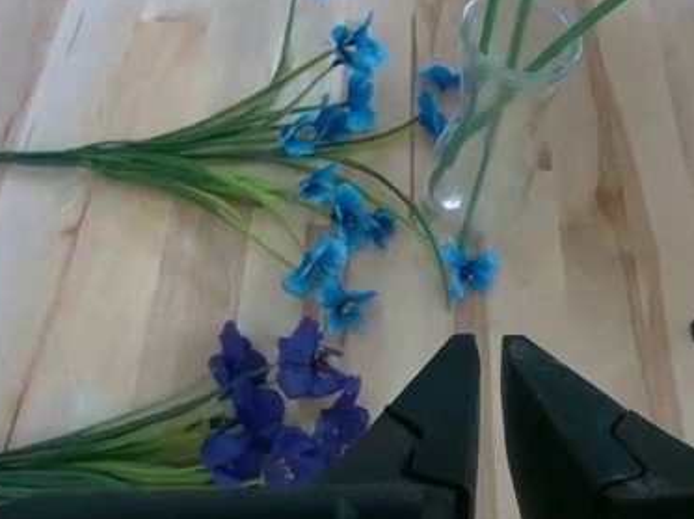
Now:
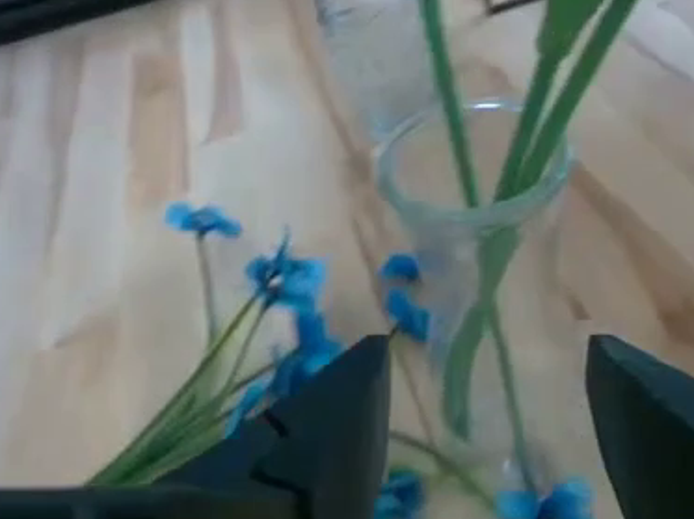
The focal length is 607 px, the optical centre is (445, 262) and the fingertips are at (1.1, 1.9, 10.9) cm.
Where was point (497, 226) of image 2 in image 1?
[516, 84]
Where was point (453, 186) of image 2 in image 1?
[504, 48]
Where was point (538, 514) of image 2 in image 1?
[463, 266]
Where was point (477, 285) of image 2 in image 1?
[487, 107]
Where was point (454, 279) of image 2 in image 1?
[474, 102]
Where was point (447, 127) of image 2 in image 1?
[518, 8]
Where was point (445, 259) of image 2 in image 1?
[475, 88]
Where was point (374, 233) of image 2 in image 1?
[428, 39]
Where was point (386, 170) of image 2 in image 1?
[469, 18]
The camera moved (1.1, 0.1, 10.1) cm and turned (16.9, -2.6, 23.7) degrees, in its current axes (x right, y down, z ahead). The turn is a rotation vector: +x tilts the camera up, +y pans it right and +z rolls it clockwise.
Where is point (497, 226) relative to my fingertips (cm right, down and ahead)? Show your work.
Match in image 1: (516, 84)
Lens distortion: small
Without the rotation = (516, 84) rotated by (-16.9, 2.6, -23.7) degrees = (501, 244)
Shift in y = 244 − 226 = 18 px
Pixels from centre = 244 − 262 = -18 px
Depth = (focal length × move down − pixels from centre × move ahead) ÷ shift = (607 × 0.1 − (-18) × 10.1) ÷ 18 = (60.7 − (-181.8)) ÷ 18 = 242.5 ÷ 18 = 13.5 cm
Right of the camera = (x − centre x) × depth ÷ focal length = (497 − 445) × 13.5 ÷ 607 = 1.2 cm
Down from the camera = (y − centre y) × depth ÷ focal length = (226 − 262) × 13.5 ÷ 607 = -0.8 cm
Offset = (right, down, depth) − fingertips = (1.2, -0.8, 13.5) − (1.1, 1.9, 10.9) = (0.1, -2.7, 2.6) cm
Between the fingers? no
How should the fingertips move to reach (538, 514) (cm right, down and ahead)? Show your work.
Match in image 1: (463, 266)
Lens distortion: small
Without the rotation = (463, 266) rotated by (-16.9, 2.6, -23.7) degrees = (529, 432)
Shift in y = 432 − 514 = -82 px
Pixels from centre = 432 − 262 = 170 px
Depth = (focal length × move down − pixels from centre × move ahead) ÷ shift = (607 × 0.1 − 170 × 10.1) ÷ (-82) = (60.7 − 1717) ÷ (-82) = -1656.3 ÷ (-82) = 20.2 cm
Right of the camera = (x − centre x) × depth ÷ focal length = (538 − 445) × 20.2 ÷ 607 = 3.1 cm
Down from the camera = (y − centre y) × depth ÷ focal length = (514 − 262) × 20.2 ÷ 607 = 8.4 cm
Offset = (right, down, depth) − fingertips = (3.1, 8.4, 20.2) − (1.1, 1.9, 10.9) = (2.0, 6.5, 9.3) cm
Between the fingers? no
